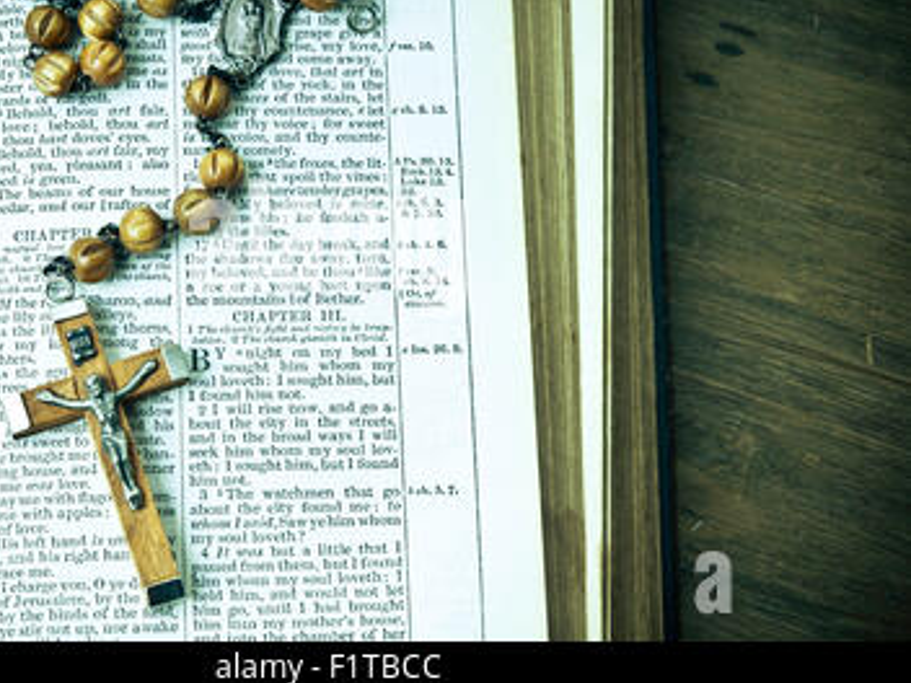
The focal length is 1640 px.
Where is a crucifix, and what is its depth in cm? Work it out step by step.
Position in the image: (109, 430)
Edge pixels: (68, 301), (169, 601)
Apparent size = √((169 - 68)² + (601 - 301)²) = 317 px
Real size ≈ 4.9 cm
Depth = focal length · real size / apparent size = 1640 · 4.9 / 317 = 25.4 cm
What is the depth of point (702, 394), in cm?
25.0
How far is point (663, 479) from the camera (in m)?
0.246
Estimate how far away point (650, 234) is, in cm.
24.9
